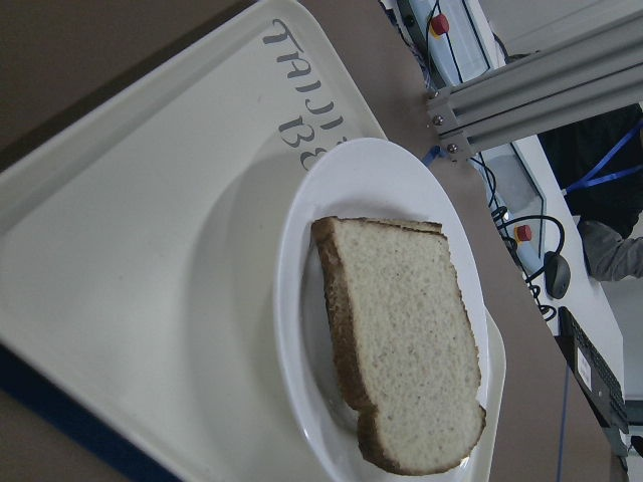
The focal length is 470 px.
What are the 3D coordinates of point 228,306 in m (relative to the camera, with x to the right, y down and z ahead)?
(-0.045, 0.031, 0.227)

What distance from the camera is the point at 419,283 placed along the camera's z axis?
0.275m

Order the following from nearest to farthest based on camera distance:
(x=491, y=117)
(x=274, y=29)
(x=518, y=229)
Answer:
(x=274, y=29)
(x=491, y=117)
(x=518, y=229)

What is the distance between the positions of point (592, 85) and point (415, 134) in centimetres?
14.2

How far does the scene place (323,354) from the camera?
26.1cm

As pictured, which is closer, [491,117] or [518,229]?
[491,117]

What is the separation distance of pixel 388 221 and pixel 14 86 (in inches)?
7.61

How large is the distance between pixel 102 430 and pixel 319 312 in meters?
0.125

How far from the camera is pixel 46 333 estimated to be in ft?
0.544

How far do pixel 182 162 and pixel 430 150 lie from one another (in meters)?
0.270

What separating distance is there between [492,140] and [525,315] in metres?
0.220

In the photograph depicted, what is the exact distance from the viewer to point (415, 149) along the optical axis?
0.408m

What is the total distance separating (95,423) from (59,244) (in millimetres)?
68

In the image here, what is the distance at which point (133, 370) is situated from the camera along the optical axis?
0.187 metres

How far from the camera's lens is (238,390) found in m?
0.223

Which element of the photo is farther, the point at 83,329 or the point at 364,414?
the point at 364,414

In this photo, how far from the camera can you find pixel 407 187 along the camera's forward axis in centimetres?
33.1

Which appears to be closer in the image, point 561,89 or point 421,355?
point 421,355

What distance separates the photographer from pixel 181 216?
21.7cm

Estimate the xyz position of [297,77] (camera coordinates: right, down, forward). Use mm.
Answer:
(-16, -107, 301)

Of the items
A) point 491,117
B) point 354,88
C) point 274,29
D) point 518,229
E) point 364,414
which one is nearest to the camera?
point 364,414

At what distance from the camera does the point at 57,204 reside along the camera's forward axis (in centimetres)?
17.6

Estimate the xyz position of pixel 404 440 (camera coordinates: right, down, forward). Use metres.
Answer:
(0.041, 0.098, 0.233)
